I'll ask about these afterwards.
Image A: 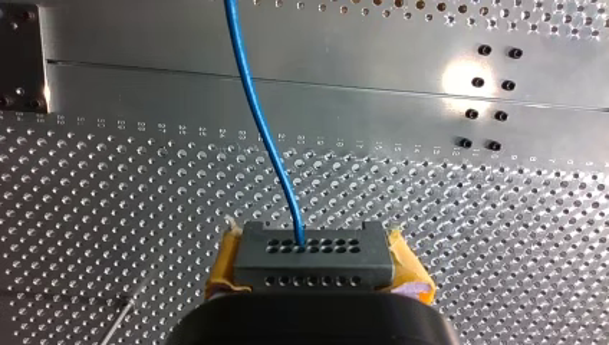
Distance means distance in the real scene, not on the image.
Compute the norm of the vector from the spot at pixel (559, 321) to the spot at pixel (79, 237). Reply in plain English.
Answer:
Straight-line distance, the spot at pixel (559, 321) to the spot at pixel (79, 237): 552 millimetres.
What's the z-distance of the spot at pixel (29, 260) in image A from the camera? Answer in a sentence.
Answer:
Looking through the camera, the spot at pixel (29, 260) in image A is about 476 millimetres away.
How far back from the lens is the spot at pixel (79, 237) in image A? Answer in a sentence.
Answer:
In camera coordinates, the spot at pixel (79, 237) in image A has a depth of 468 millimetres.
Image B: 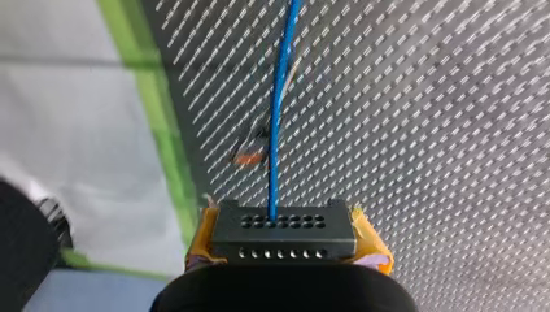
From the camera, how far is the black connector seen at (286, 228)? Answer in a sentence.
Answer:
The black connector seen at (286, 228) sits 114 millimetres from the camera.
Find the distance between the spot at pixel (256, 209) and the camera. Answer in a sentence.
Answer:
The spot at pixel (256, 209) sits 124 millimetres from the camera.
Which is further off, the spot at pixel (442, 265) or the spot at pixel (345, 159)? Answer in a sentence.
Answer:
Of the spot at pixel (442, 265) and the spot at pixel (345, 159), the one sitting further away is the spot at pixel (442, 265).
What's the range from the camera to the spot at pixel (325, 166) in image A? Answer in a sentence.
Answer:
Seen from the camera, the spot at pixel (325, 166) in image A lies at a depth of 447 millimetres.
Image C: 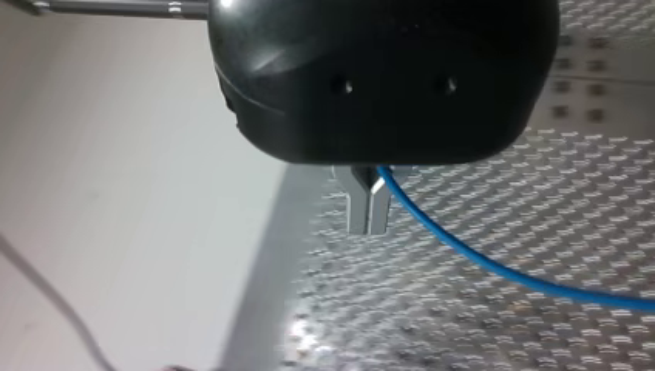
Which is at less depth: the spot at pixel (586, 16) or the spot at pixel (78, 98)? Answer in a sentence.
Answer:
Between the spot at pixel (586, 16) and the spot at pixel (78, 98), the one closer to the camera is the spot at pixel (586, 16).
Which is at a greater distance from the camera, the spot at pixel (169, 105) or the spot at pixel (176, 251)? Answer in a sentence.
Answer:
Comparing the spot at pixel (169, 105) with the spot at pixel (176, 251), the object at greater depth is the spot at pixel (169, 105).
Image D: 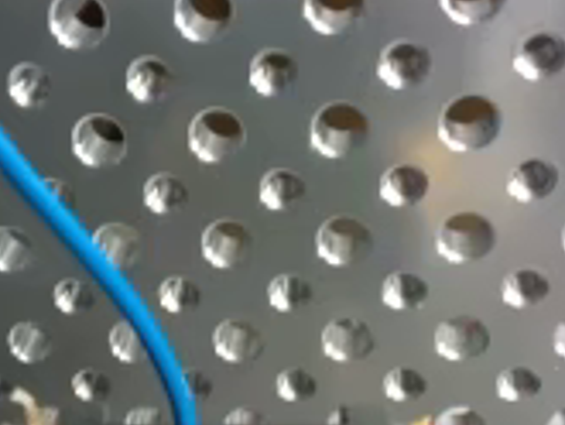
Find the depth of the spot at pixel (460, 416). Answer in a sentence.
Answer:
From the lens, the spot at pixel (460, 416) is about 195 millimetres away.
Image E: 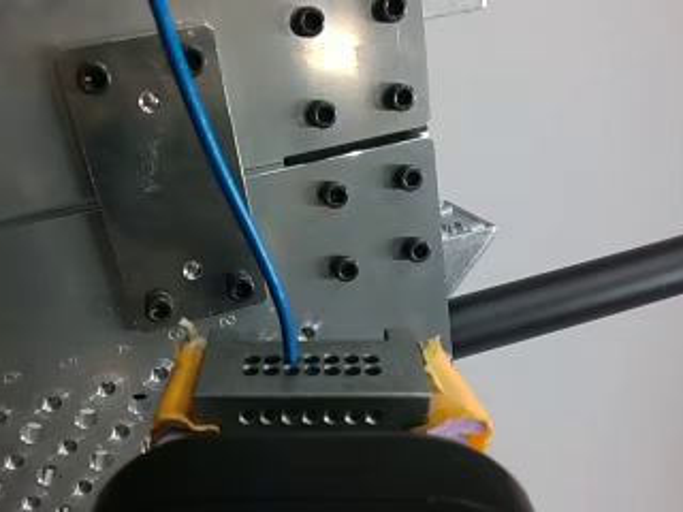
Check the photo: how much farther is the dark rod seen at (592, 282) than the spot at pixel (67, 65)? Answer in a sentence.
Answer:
The offset in depth of the dark rod seen at (592, 282) relative to the spot at pixel (67, 65) is 136 millimetres.
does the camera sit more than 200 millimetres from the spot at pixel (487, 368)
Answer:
yes
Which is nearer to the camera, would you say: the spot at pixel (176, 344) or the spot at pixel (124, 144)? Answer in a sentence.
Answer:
Out of the spot at pixel (176, 344) and the spot at pixel (124, 144), closest to the camera is the spot at pixel (124, 144).
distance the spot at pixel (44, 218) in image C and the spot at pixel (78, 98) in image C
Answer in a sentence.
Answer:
Taking depth into account, the spot at pixel (44, 218) in image C and the spot at pixel (78, 98) in image C are 185 millimetres apart.
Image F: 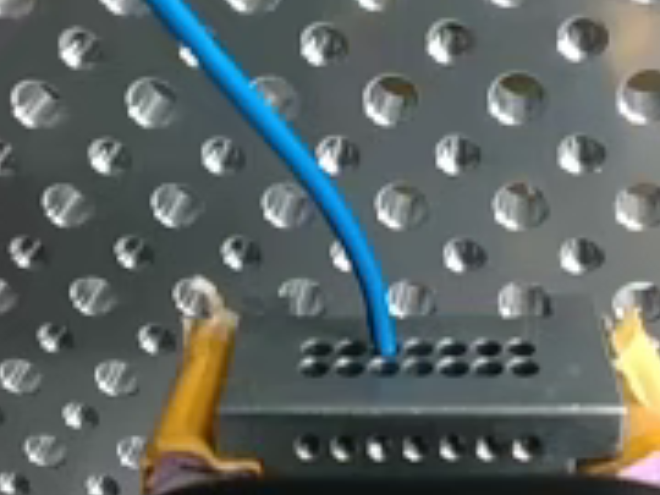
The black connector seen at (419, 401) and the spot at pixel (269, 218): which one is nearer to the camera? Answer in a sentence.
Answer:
For the black connector seen at (419, 401) versus the spot at pixel (269, 218), closer to the camera is the black connector seen at (419, 401).
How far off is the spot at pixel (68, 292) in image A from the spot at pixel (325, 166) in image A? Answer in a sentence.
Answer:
A straight line from the spot at pixel (325, 166) in image A to the spot at pixel (68, 292) in image A would be 323 millimetres long.
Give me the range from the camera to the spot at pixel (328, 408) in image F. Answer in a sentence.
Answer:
The z-distance from the camera to the spot at pixel (328, 408) in image F is 109 millimetres.
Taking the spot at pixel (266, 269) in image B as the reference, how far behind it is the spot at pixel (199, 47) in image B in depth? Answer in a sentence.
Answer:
Relative to the camera, the spot at pixel (199, 47) in image B is deeper than the spot at pixel (266, 269) in image B by 337 millimetres.
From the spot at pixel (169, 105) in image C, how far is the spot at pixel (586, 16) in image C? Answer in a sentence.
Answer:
distance from the spot at pixel (169, 105) in image C to the spot at pixel (586, 16) in image C is roughly 490 millimetres
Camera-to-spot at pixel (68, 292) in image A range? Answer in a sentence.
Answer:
The spot at pixel (68, 292) in image A has a depth from the camera of 489 millimetres.
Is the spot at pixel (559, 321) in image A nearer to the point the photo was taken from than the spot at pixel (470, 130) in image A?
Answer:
no
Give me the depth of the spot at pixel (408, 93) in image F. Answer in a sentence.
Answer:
The spot at pixel (408, 93) in image F sits 180 millimetres from the camera.
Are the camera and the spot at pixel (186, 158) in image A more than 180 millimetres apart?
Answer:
yes
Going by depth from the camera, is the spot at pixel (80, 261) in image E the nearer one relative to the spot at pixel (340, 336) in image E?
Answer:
yes
